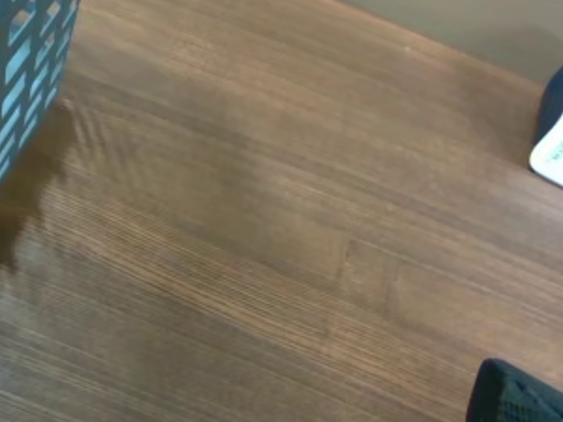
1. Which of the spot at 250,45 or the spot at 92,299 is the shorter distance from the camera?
The spot at 92,299
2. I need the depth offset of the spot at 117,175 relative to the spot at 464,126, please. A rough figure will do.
-16 cm
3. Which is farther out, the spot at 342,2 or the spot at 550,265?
The spot at 342,2
